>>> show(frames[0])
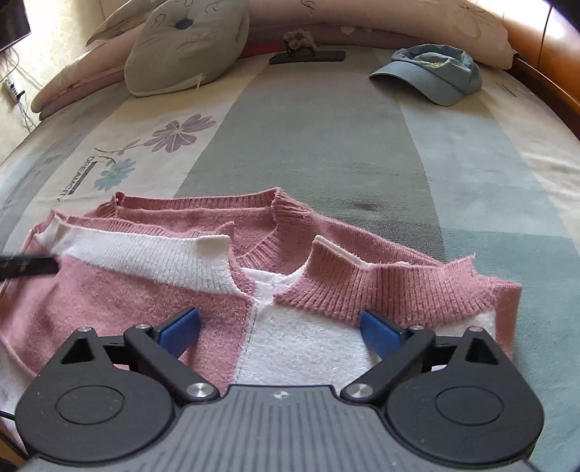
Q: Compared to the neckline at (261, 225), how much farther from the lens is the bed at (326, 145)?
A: 6.3 cm
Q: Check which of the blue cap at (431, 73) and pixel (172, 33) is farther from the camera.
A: pixel (172, 33)
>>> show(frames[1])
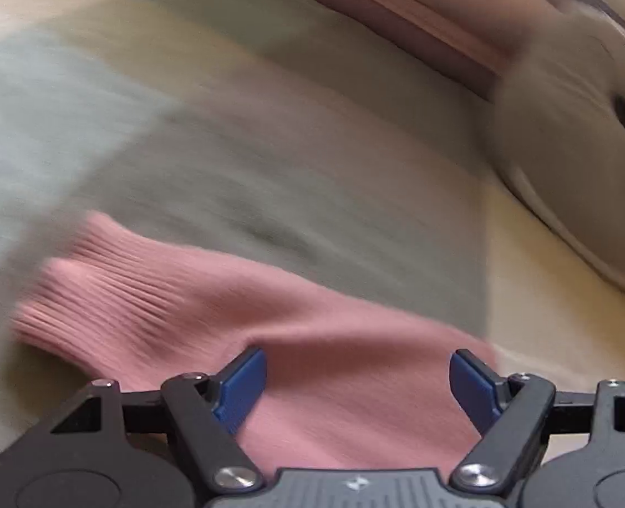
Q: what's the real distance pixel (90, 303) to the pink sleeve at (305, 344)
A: 8.8 cm
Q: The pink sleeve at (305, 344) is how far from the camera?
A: 16.4 cm
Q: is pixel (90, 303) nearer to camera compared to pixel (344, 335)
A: yes
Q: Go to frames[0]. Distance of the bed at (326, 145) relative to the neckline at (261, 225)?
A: 12.8 cm
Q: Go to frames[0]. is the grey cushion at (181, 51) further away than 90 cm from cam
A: no
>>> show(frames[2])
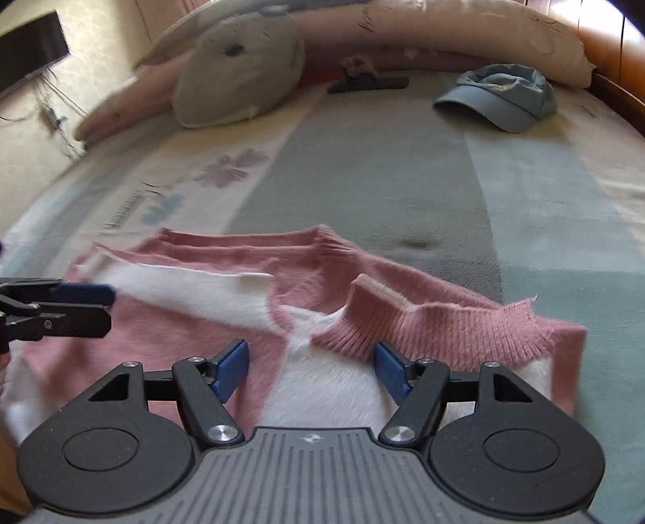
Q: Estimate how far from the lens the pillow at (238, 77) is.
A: 52.4 cm
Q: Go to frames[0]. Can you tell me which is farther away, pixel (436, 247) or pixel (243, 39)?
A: pixel (243, 39)
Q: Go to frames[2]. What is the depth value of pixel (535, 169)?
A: 27.1 cm
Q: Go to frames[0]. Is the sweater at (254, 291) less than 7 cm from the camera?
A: no
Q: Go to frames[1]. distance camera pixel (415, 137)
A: 36.4 cm
